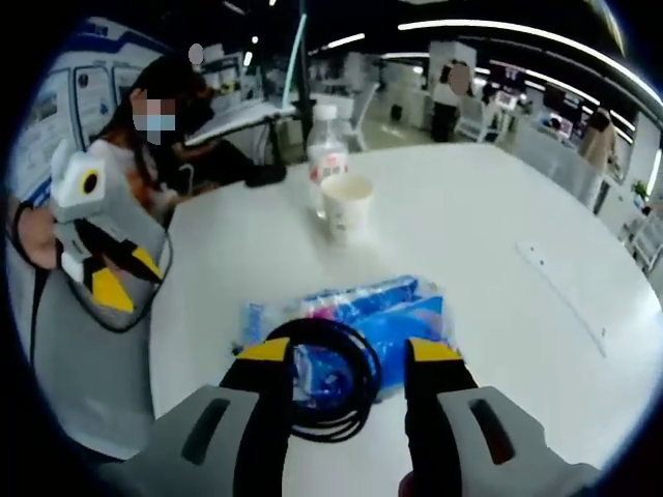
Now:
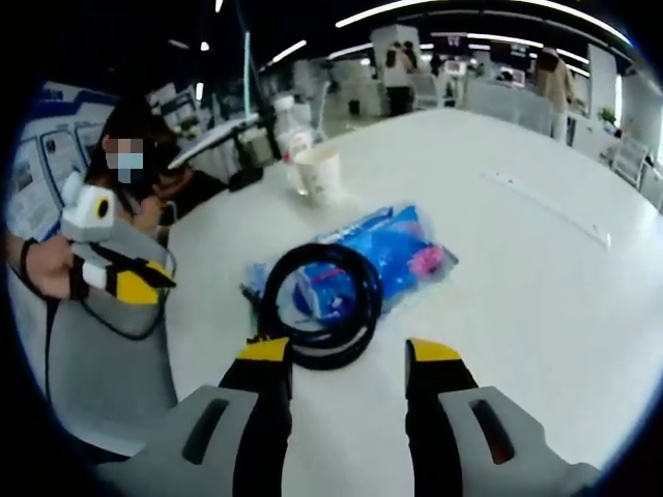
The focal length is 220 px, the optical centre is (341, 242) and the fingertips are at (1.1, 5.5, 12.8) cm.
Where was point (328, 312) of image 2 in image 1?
[321, 388]
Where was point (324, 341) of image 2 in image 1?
[315, 415]
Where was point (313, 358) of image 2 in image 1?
[302, 433]
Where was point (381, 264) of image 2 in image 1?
[386, 350]
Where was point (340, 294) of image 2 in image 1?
[336, 371]
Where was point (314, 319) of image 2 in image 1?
[304, 392]
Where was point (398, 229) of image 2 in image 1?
[416, 316]
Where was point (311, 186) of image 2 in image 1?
[332, 220]
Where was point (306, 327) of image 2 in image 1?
[297, 395]
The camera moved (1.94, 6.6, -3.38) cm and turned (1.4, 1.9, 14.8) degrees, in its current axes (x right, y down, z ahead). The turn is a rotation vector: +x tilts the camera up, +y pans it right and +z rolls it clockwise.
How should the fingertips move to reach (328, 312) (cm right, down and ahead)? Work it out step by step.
In image 1: (321, 388)
Lens distortion: too large to triangulate
Depth by eye ≈ 18.7 cm
Right of the camera ≈ -1.1 cm
Down from the camera ≈ 6.1 cm
Offset = (right, down, depth) − fingertips = (-1.1, 6.1, 18.7) − (1.1, 5.5, 12.8) = (-2.2, 0.6, 5.9) cm
Between the fingers? no
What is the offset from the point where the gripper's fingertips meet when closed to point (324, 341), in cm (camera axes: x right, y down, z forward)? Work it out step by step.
In image 1: (315, 415)
Lens distortion: too large to triangulate
Depth by eye ≈ 16.7 cm
Right of the camera ≈ -1.4 cm
Down from the camera ≈ 8.0 cm
Offset = (right, down, depth) − fingertips = (-1.4, 8.0, 16.7) − (1.1, 5.5, 12.8) = (-2.5, 2.5, 3.9) cm
Between the fingers? no
